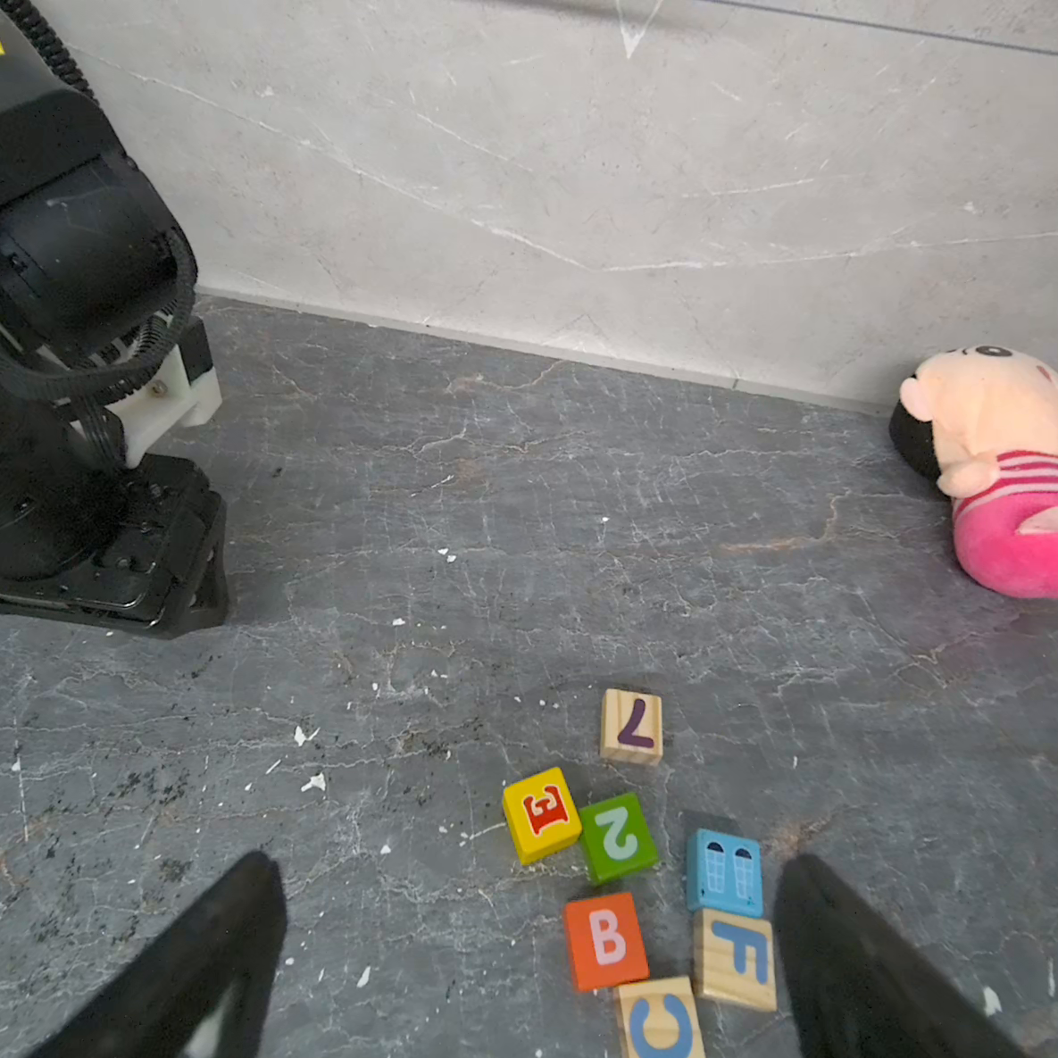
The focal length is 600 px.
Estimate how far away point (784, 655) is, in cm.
35.8
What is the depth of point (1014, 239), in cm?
43.8
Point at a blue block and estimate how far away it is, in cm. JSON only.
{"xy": [723, 864], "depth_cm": 26.8}
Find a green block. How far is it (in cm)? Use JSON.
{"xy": [621, 853], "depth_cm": 27.0}
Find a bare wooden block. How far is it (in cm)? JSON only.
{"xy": [634, 734], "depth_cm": 30.5}
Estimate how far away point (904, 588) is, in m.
0.396
